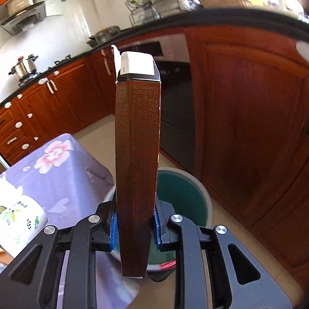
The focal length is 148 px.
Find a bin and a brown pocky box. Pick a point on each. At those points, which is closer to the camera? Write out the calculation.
Bin: at (185, 191), depth: about 34.8 cm
Brown pocky box: at (137, 155), depth: about 7.4 cm
Compare the depths: 7.4 < 34.8
Closer: brown pocky box
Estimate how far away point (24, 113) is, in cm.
101.9
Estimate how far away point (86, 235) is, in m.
0.063
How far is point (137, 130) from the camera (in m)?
0.071
